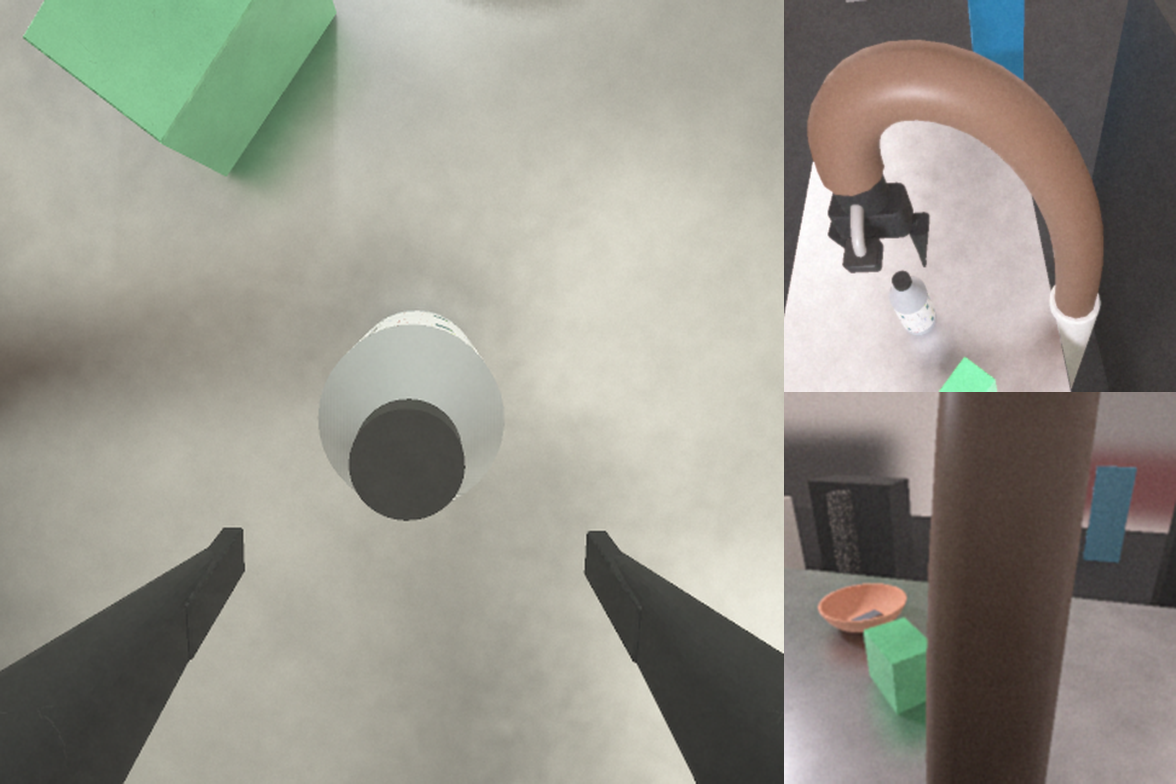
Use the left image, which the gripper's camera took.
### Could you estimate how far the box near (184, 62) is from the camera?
I'd say 22.5 centimeters.

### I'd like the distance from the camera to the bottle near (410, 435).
About 15.6 centimeters from the camera.

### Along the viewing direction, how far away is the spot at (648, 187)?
Around 29.5 centimeters.

